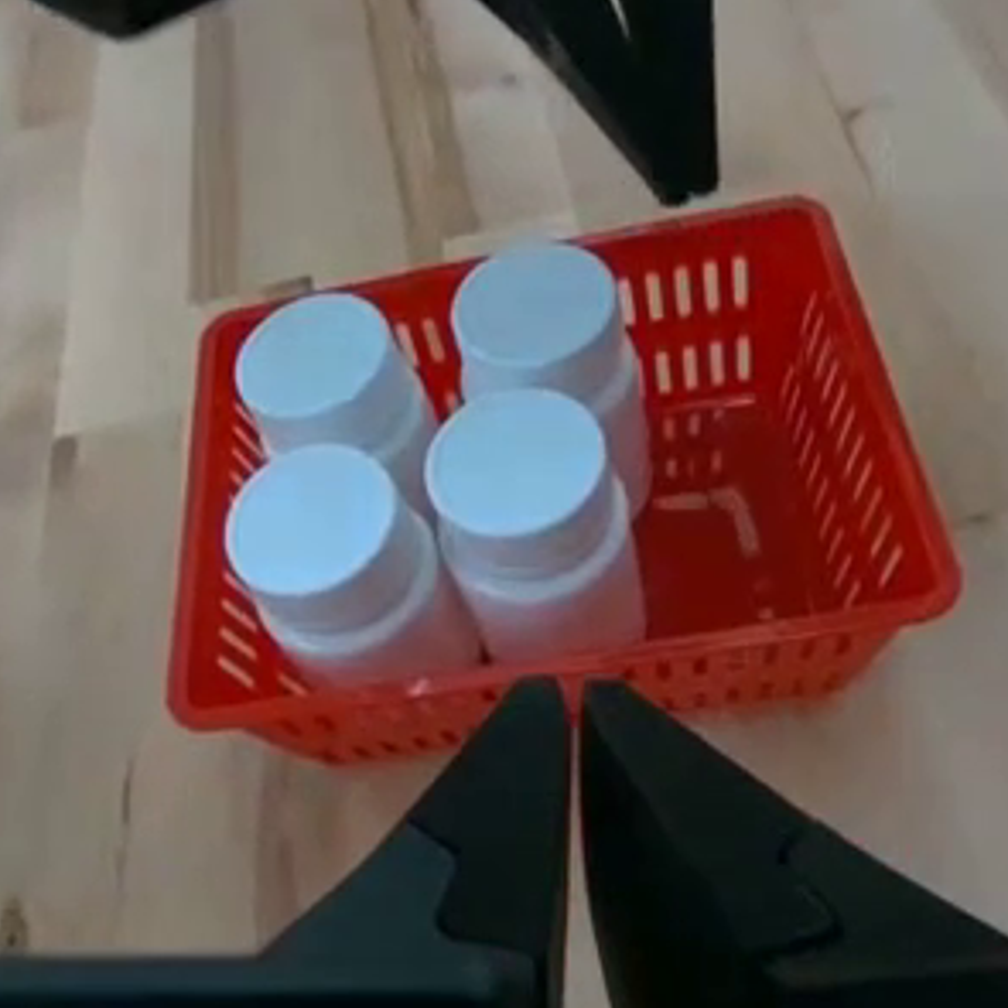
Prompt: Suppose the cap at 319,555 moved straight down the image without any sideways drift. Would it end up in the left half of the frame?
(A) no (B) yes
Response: (B)

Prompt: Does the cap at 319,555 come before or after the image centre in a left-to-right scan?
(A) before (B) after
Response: (A)

